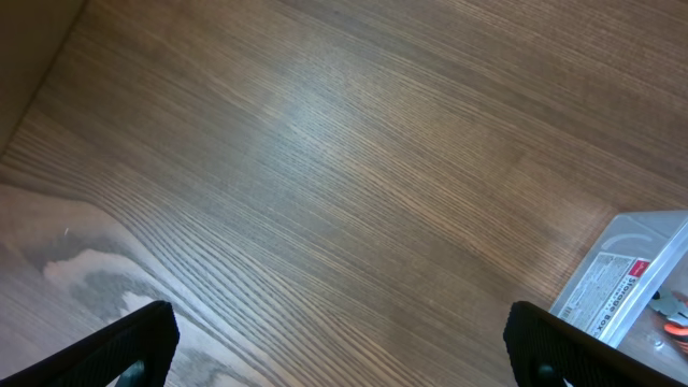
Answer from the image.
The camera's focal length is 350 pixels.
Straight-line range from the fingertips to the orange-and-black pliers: 347 mm.
